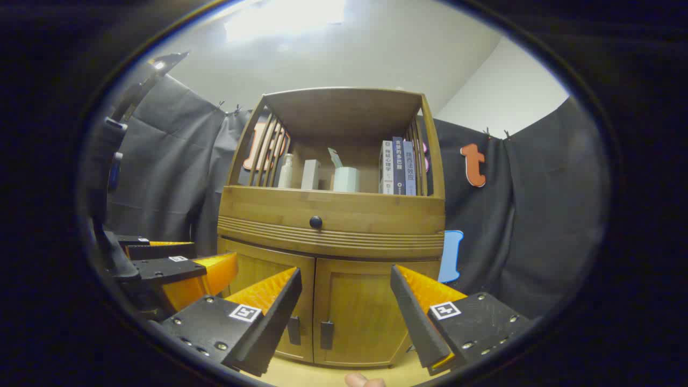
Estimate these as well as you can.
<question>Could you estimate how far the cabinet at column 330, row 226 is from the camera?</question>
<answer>37.4 centimetres</answer>
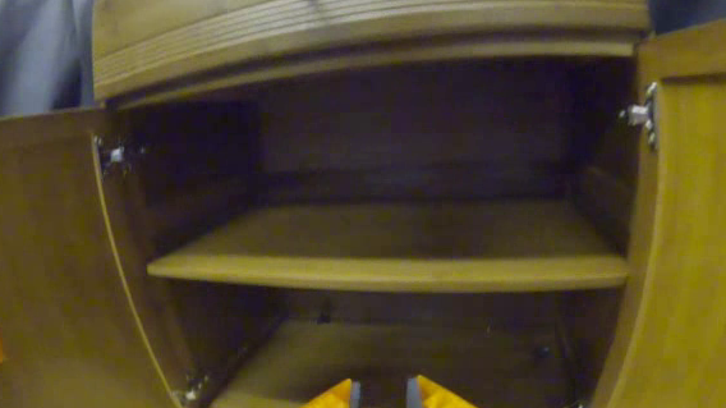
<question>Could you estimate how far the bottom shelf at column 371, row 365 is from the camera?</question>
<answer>64.9 centimetres</answer>
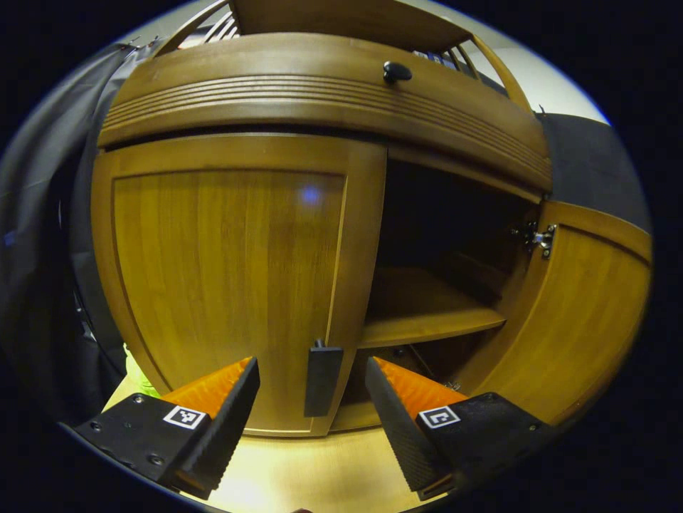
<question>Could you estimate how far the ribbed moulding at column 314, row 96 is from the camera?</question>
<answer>13.3 centimetres</answer>
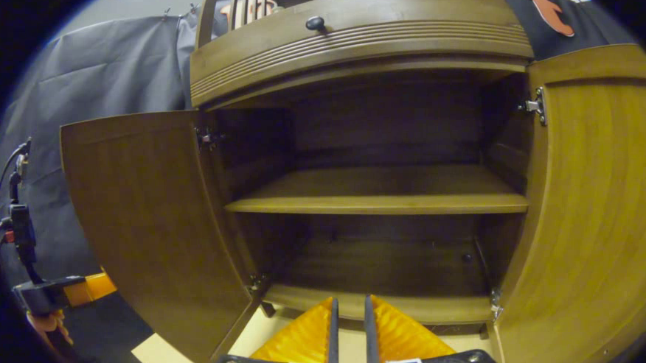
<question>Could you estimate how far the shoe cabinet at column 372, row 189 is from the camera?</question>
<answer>43.4 centimetres</answer>
